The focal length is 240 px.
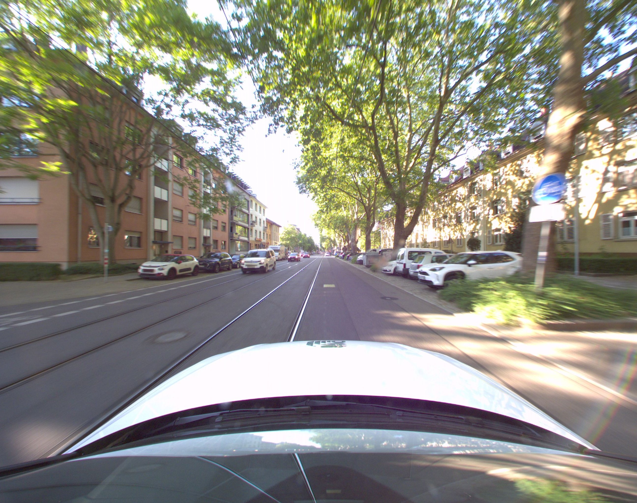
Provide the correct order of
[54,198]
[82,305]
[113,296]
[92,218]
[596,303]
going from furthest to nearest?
[92,218] > [54,198] > [113,296] > [82,305] > [596,303]

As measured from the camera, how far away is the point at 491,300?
5562 millimetres

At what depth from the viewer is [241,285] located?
427 inches

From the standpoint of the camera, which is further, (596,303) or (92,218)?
(92,218)

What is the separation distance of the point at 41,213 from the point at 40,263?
3053 millimetres

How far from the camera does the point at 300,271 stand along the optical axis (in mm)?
19512

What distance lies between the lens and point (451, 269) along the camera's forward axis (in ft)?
28.7

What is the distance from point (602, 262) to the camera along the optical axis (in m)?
12.4

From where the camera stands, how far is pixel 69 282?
38.7 feet

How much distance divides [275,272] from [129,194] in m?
11.1

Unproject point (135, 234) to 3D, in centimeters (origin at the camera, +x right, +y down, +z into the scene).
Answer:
(-1572, -129, 2003)

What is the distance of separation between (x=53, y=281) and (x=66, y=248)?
3.83 metres

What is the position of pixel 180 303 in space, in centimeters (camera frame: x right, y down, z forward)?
(-420, 156, 705)

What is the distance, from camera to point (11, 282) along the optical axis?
11.9 meters

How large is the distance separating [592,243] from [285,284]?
2011 centimetres

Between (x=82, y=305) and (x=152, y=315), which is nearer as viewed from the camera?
(x=152, y=315)

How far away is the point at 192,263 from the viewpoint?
52.3 feet

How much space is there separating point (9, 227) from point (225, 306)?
18.8m

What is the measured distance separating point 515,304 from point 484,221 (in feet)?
83.3

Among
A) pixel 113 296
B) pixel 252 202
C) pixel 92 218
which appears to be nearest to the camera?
pixel 113 296

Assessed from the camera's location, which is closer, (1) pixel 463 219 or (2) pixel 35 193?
(2) pixel 35 193

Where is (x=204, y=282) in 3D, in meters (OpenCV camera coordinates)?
(-6.29, 1.67, 12.62)

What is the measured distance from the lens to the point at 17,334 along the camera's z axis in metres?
4.56
